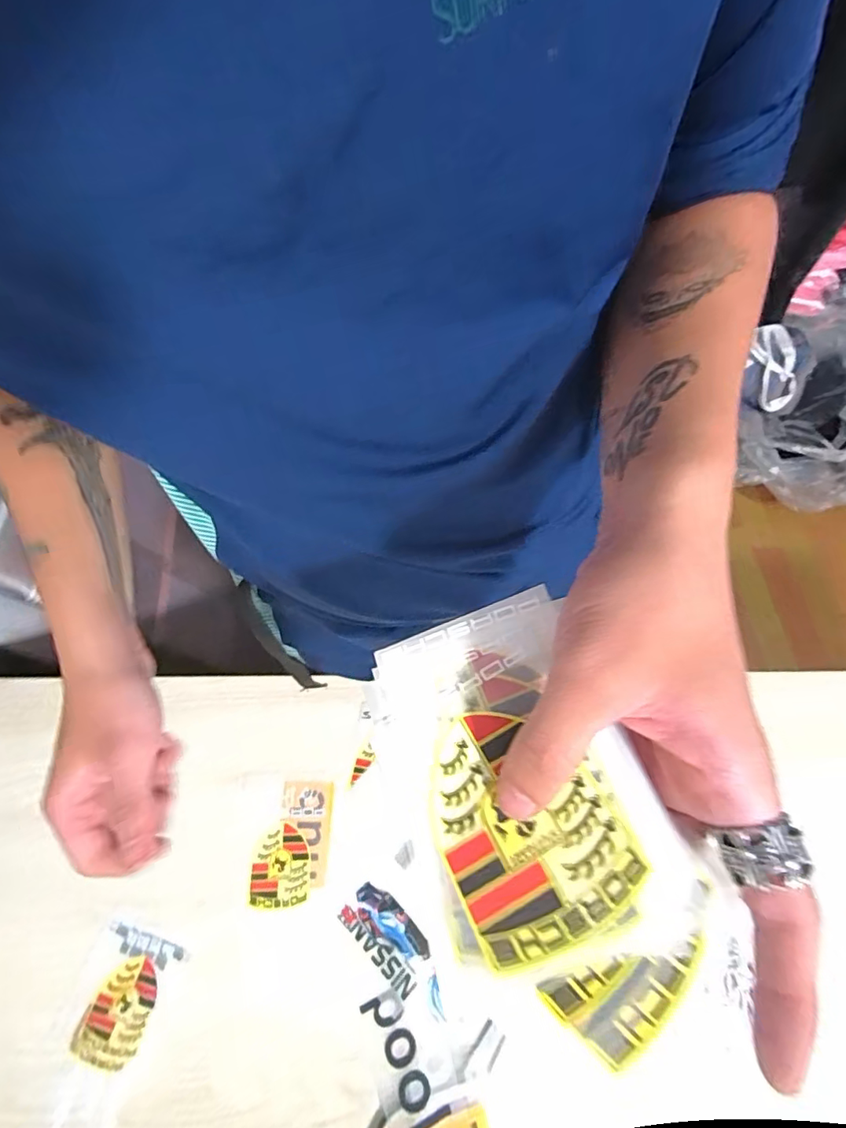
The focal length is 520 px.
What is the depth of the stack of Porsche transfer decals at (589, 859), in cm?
18.7
